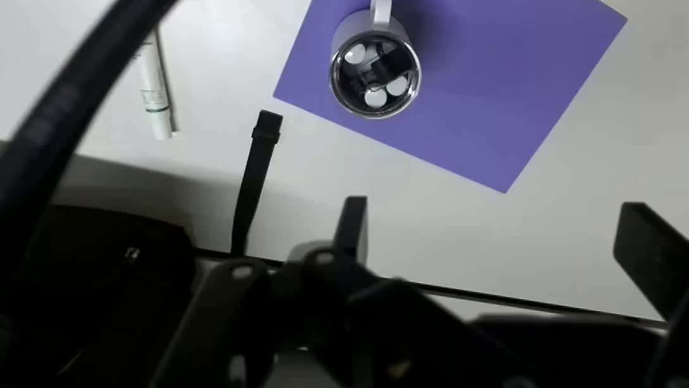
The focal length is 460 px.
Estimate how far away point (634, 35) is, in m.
0.543
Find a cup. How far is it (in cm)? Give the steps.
Position in the image: (375, 69)
Endpoints: (350, 14), (393, 115)
Apparent size = √((393 − 350)² + (115 − 14)²) = 110 px
True size ≈ 11.3 cm
Depth = focal length × true size / apparent size = 460 × 11.3 / 110 = 47.3 cm
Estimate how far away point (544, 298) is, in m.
0.755
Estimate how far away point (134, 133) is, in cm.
53.3
